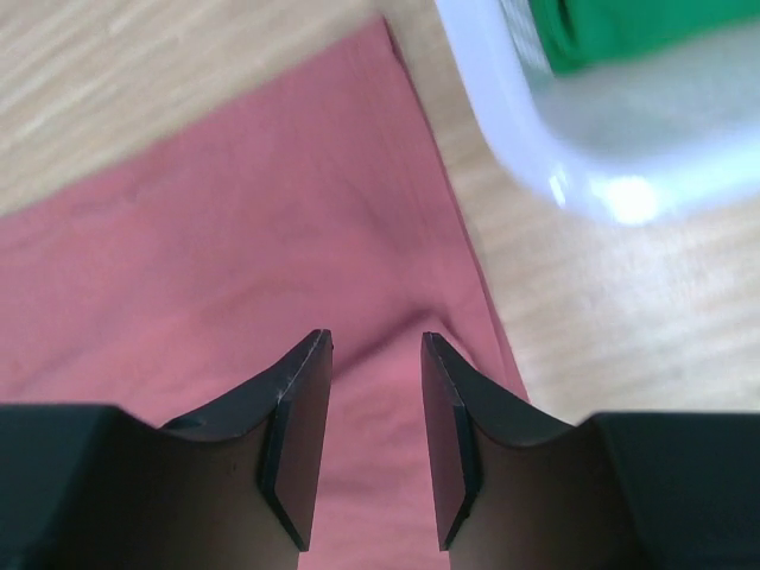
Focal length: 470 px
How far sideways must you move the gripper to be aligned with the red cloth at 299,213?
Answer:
Left 3.9 centimetres.
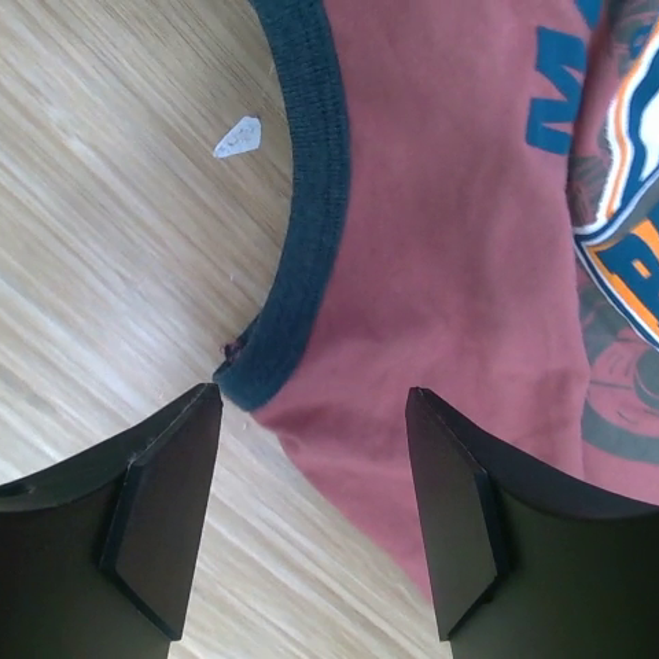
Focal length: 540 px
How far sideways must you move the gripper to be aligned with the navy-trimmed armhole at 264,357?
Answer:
Left 1.4 centimetres.
